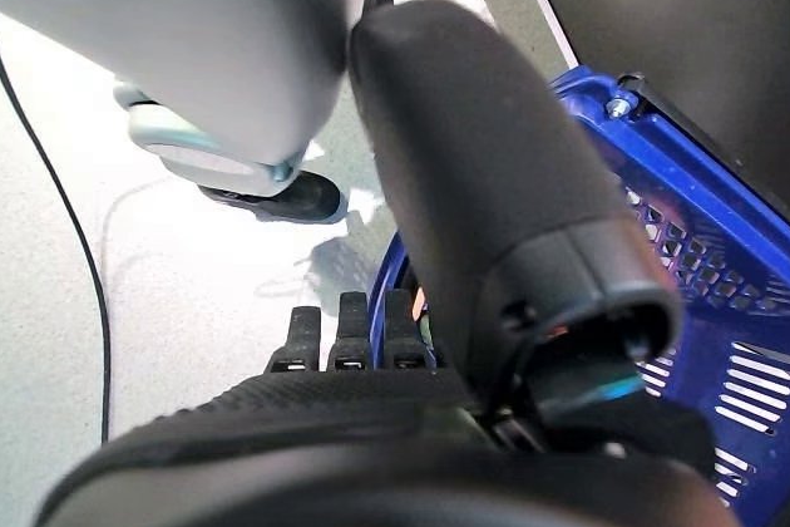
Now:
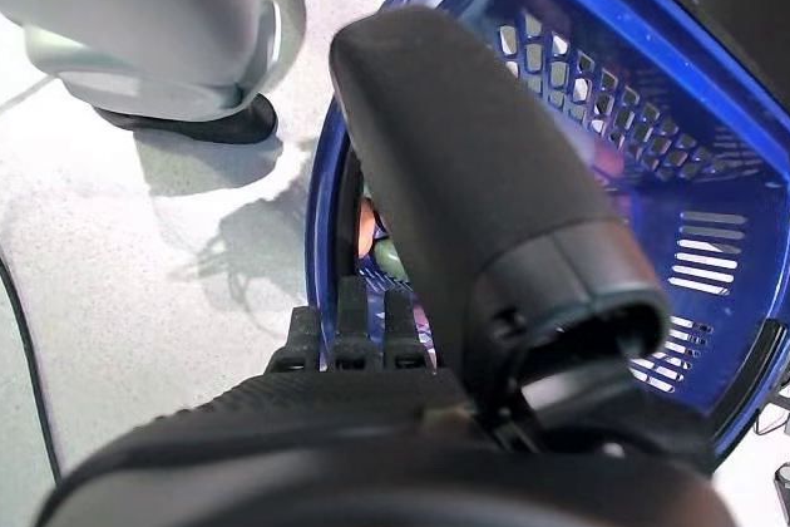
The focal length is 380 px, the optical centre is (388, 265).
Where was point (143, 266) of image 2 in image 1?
[212, 316]
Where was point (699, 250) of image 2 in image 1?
[747, 383]
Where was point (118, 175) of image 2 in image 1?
[207, 237]
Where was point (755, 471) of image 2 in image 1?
out of view
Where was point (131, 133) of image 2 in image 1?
[226, 209]
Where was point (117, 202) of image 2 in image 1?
[202, 260]
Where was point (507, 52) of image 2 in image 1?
hidden
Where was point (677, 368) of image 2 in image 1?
hidden
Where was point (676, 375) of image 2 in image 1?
hidden
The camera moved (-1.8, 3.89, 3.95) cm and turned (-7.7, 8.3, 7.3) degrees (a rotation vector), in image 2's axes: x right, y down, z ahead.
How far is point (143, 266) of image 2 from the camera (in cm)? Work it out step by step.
Match in image 1: (212, 316)
Lens distortion: small
Without the rotation = (212, 316) rotated by (7.7, -8.3, -7.3) degrees = (148, 294)
Parallax in y = 294 − 266 = 28 px
Pixels from centre = 294 − 265 = 29 px
Depth = (focal length × move down − pixels from centre × move ahead) / parallax = (380 × 3.89 − 29 × 3.95) / 28 = (1478.2 − 114.55) / 28 = 1363.65 / 28 = 48.7 cm
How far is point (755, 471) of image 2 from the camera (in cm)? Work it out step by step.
Match in image 1: out of view, so can't triangulate
Estimated depth ≈ 91.0 cm
